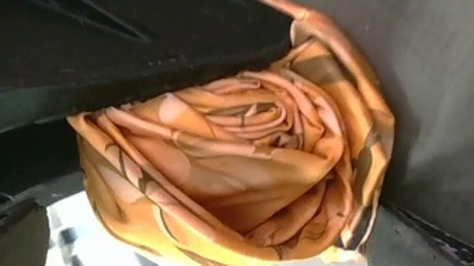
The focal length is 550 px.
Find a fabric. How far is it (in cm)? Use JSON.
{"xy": [246, 171], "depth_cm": 12.0}
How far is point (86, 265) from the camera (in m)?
0.903
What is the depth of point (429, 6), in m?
0.107
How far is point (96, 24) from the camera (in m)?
0.123
